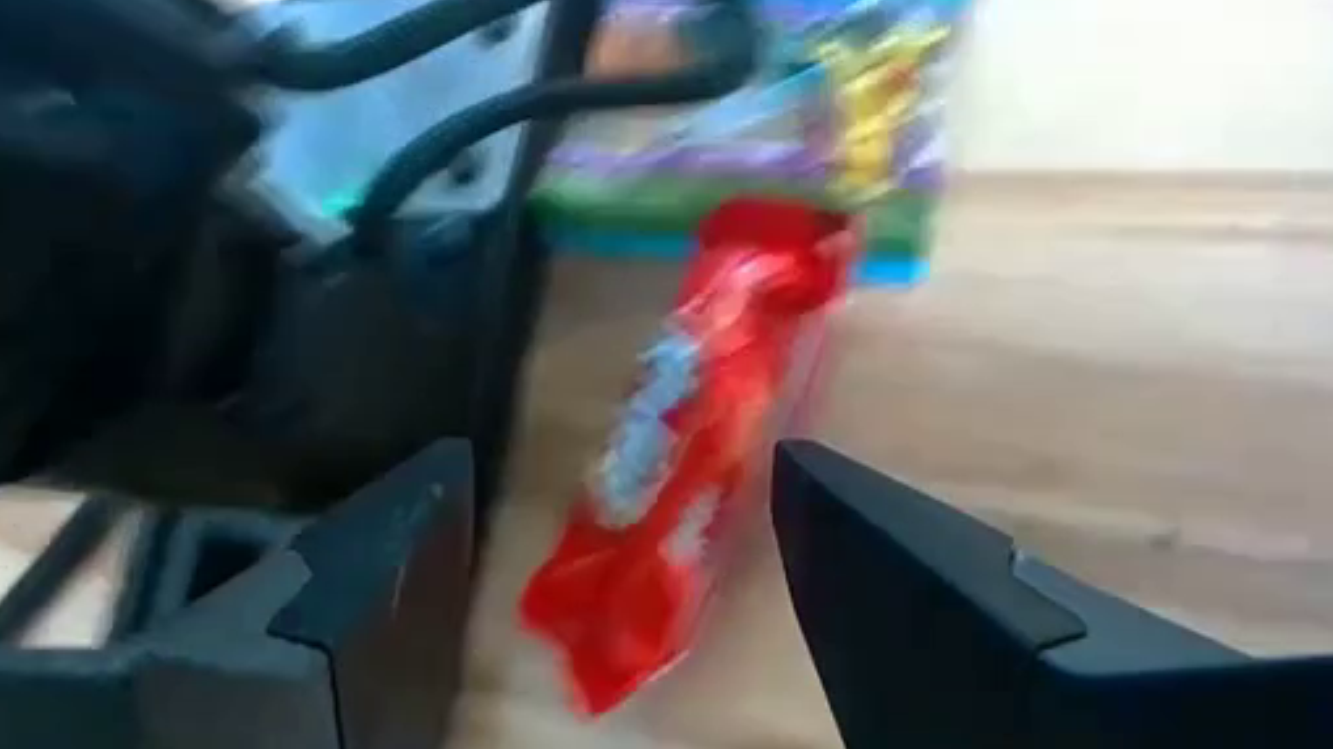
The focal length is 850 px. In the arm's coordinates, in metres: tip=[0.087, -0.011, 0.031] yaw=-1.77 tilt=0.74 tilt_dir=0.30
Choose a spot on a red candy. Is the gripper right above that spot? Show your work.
Red candy: pixel (684, 443)
Spot straight below the gripper: (692, 498)
Gap right in the picture: about -0.001 m
Gap up in the picture: about 0.008 m
Picture right, in the arm's axes = (cos(yaw), sin(yaw)) = (cos(-1.77), sin(-1.77)) = (-0.198, -0.980)
Picture up, in the arm's axes = (-sin(yaw), cos(yaw)) = (0.980, -0.198)
Move = gap right * picture right + gap up * picture up = -0.001 * (-0.198, -0.980) + 0.008 * (0.980, -0.198) = (0.008, -0.001) m
New position = tip + move = (0.087, -0.011) + (0.008, -0.001) = (0.095, -0.012) m
Length of the move = sqrt(0.008^2 + (-0.001)^2) = 0.008 m
Lined up (within 0.02 m)? 0.008 < 0.02, so yes
